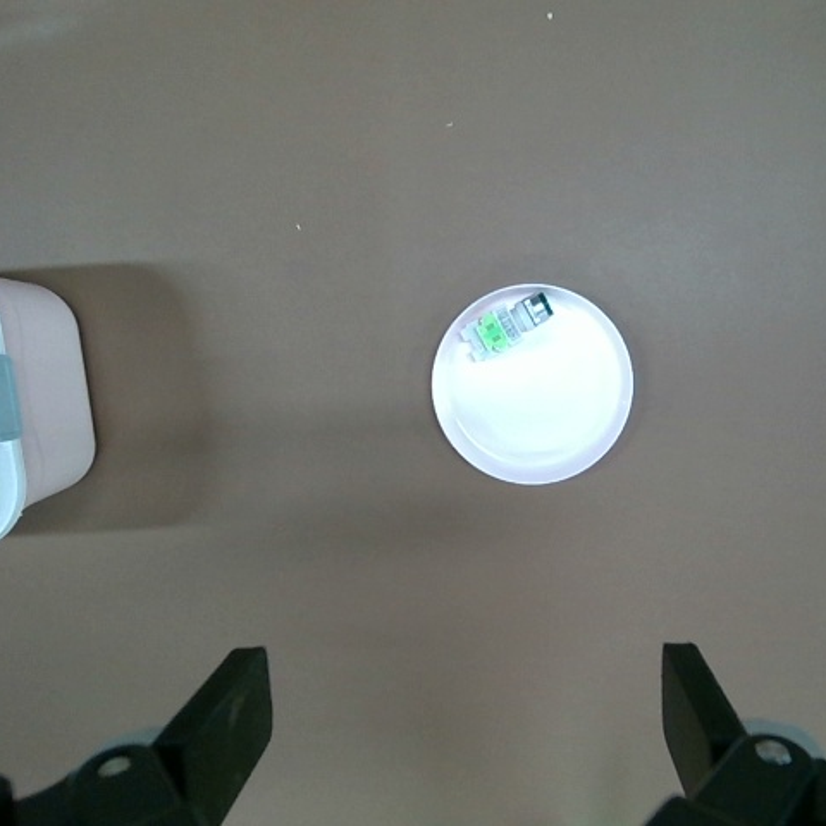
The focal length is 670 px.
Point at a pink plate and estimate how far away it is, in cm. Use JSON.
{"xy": [541, 422], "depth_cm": 63.1}
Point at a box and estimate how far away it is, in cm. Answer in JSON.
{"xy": [24, 415], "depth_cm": 53.0}
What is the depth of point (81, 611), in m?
0.67
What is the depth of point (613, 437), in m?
0.62
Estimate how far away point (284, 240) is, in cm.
61.8
